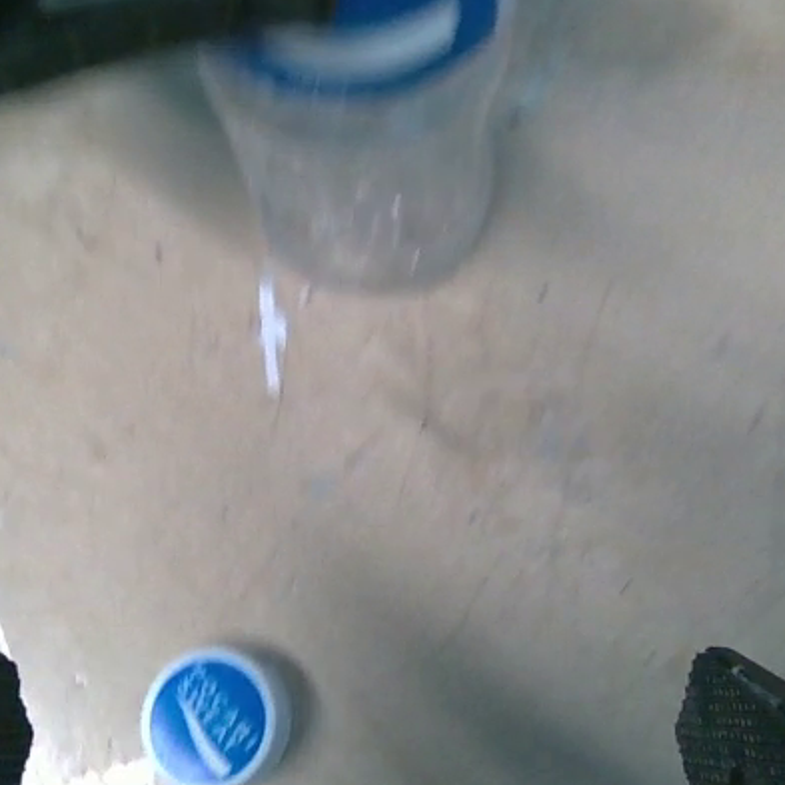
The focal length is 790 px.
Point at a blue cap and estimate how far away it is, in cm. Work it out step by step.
Location: (214, 716)
Edges: (184, 657), (246, 782)
Span in pixels = √((246 − 184)² + (782 − 657)²) = 140 px
Physical span ≈ 2.8 cm
Depth = focal length × physical span ÷ span in pixels = 790 × 2.8 ÷ 140 = 15.8 cm
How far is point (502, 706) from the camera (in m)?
0.170
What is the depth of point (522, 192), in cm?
21.6
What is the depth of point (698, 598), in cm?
17.4
